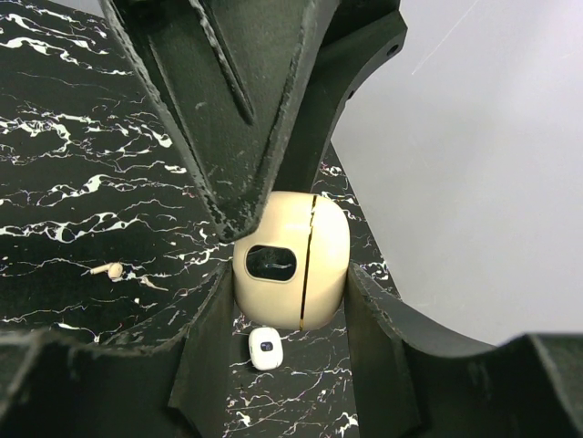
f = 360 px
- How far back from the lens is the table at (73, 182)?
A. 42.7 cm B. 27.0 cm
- A
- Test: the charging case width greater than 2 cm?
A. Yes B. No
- A
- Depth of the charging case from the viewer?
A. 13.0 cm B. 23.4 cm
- A
